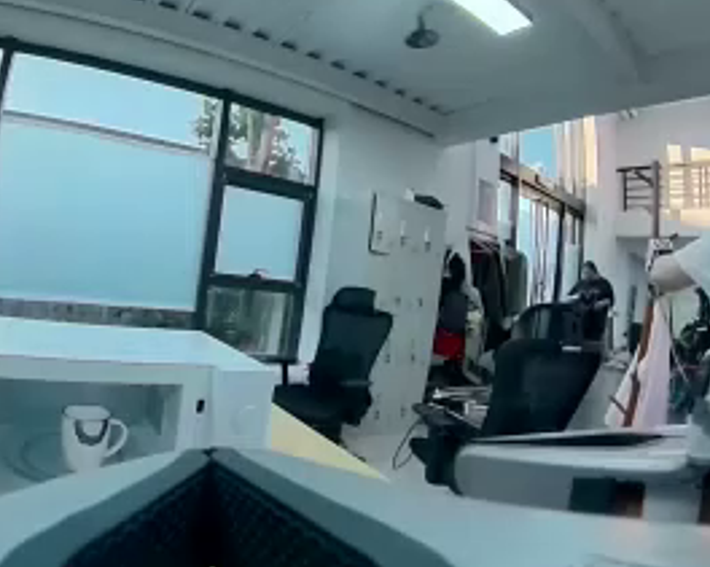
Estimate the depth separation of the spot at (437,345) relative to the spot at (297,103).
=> 57cm.
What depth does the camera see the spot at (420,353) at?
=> 333cm.
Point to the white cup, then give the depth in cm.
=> (92,439), 49cm
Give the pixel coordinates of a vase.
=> I don't see any vase in this image.
